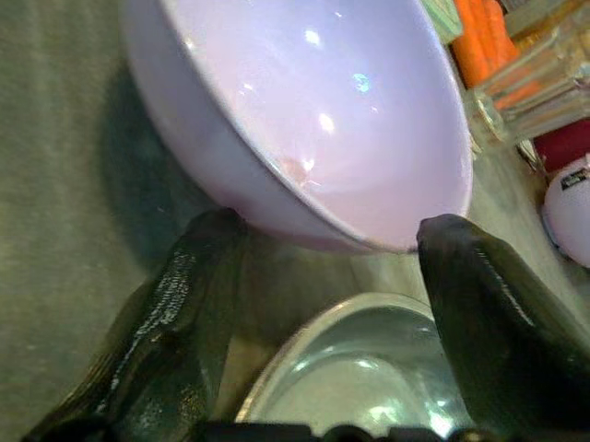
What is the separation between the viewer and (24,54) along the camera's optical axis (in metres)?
0.11

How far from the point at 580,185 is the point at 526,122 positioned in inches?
5.40

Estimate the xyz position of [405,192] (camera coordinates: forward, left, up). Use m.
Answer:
(0.153, -0.046, 0.009)

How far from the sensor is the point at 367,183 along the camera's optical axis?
15.8 cm

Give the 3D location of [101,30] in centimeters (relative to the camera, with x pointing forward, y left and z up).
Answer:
(12.6, 6.5, 6.3)

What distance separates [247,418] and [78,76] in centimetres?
11.0

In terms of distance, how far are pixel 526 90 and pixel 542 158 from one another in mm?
265

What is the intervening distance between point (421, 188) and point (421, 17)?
74 mm

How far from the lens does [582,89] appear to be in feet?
0.85

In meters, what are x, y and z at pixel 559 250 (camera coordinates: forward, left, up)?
(0.408, -0.294, -0.038)

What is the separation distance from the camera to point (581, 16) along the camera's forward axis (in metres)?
0.26

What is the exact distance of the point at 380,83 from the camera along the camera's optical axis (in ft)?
0.58

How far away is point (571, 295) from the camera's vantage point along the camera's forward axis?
39.1cm

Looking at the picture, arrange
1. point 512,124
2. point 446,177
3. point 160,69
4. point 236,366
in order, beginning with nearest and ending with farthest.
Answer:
point 160,69 < point 236,366 < point 446,177 < point 512,124

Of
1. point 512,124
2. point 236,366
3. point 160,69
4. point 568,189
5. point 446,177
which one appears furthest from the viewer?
point 568,189

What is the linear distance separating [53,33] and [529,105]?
12.05 inches

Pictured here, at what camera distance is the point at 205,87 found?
0.230 ft

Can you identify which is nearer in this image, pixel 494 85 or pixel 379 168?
pixel 379 168

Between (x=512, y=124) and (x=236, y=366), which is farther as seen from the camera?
(x=512, y=124)

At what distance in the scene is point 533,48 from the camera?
11.17 inches

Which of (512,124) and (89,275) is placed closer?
(89,275)

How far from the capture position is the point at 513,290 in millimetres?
64

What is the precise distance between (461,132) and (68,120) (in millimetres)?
149
